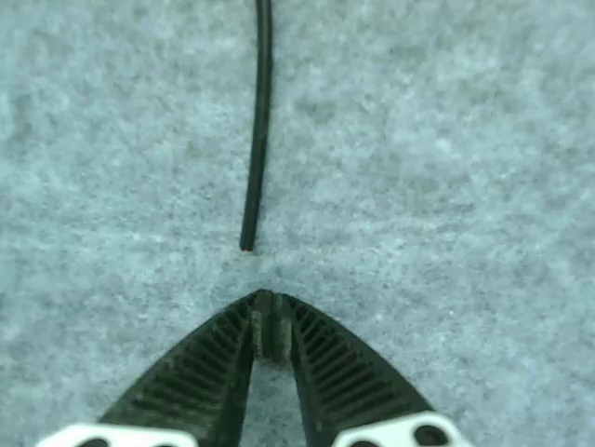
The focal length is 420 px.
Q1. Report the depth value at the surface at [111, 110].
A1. approximately 13.0 centimeters

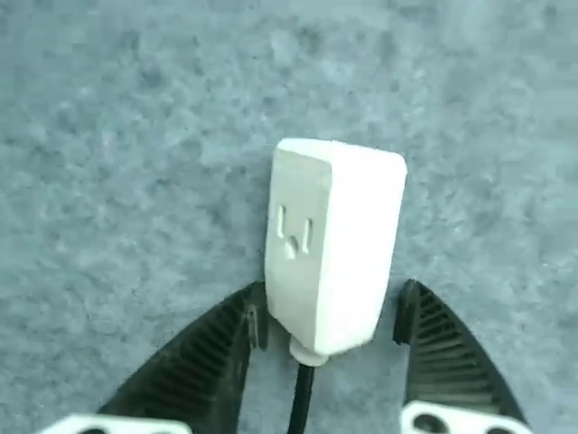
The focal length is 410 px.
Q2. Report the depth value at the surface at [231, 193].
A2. approximately 11.5 centimeters

